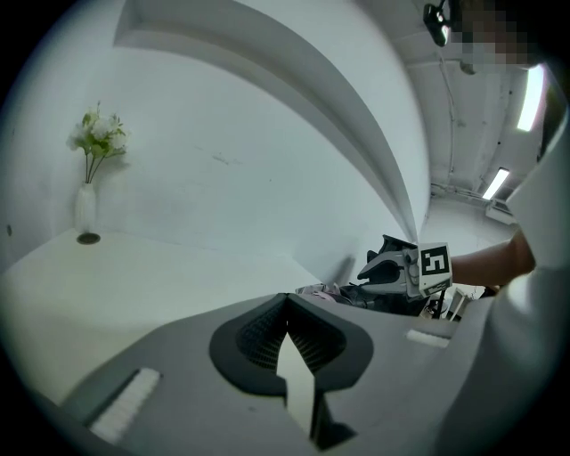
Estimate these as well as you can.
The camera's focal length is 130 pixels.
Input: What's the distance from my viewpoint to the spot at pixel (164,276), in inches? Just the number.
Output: 8.6
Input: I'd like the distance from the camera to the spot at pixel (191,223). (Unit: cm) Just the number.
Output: 35.3
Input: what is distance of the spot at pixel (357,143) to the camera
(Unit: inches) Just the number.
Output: 24.2
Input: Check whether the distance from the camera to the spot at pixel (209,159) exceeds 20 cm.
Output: yes
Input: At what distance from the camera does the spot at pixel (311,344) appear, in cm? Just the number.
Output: 6.9
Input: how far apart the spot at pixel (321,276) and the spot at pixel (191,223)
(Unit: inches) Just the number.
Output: 28.4
